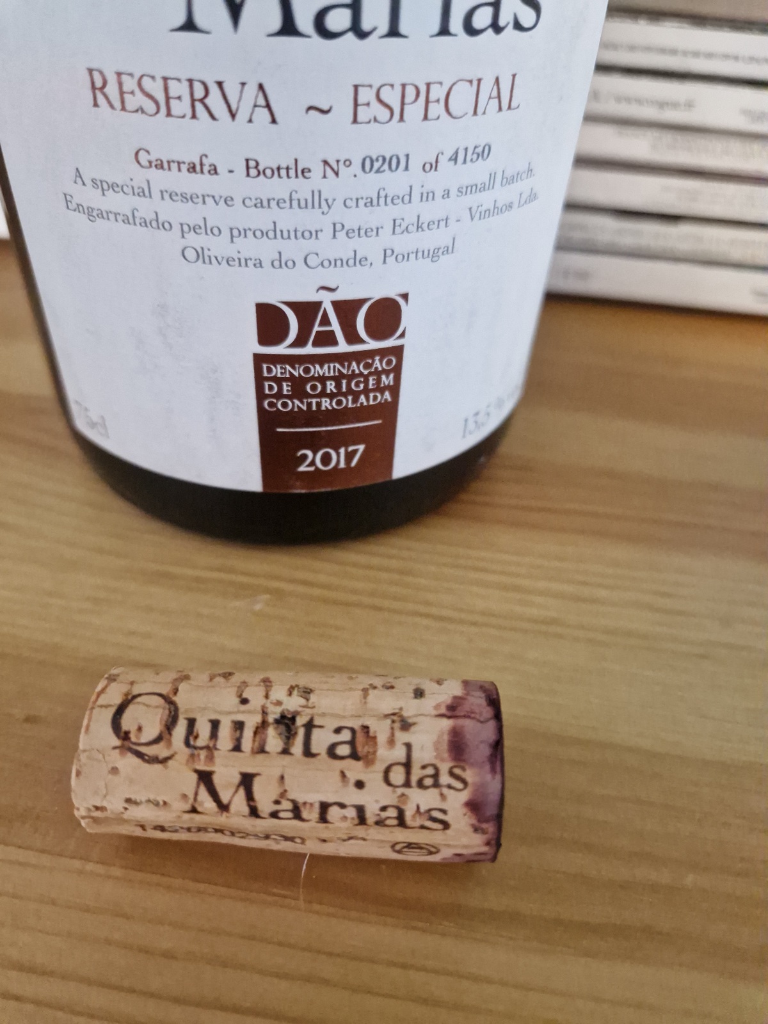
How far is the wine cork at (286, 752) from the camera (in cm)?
8.4
